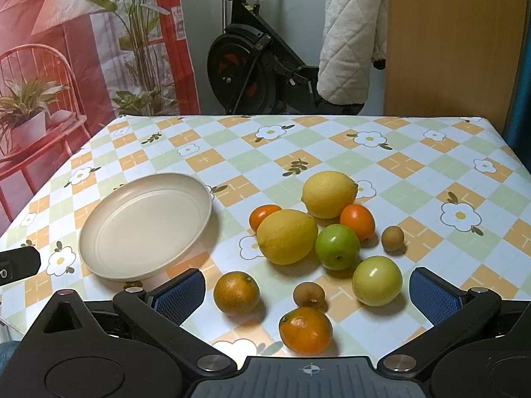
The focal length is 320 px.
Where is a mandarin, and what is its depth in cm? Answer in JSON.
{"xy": [306, 329], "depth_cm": 23.9}
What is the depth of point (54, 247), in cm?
36.3
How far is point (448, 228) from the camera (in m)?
0.36
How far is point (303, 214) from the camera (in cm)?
33.0
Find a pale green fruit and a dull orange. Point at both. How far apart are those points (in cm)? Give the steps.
Pale green fruit: at (377, 280), depth ≈ 27.1 cm
Dull orange: at (236, 292), depth ≈ 27.5 cm
Gap across the image ≈ 12.8 cm
Depth gap = 27.5 − 27.1 = 0.4 cm
Total distance = √(gap across the image² + depth gap²) = √(12.8² + 0.4²) = 12.8 cm
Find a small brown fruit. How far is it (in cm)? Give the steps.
Position in the image: (308, 295)
Edges: (293, 293), (325, 295)
Span in pixels = √((325 − 293)² + (295 − 293)²) = 32 px
Physical span ≈ 3.0 cm
Distance = focal length × physical span ÷ span in pixels = 320 × 3.0 ÷ 32 = 30.0 cm
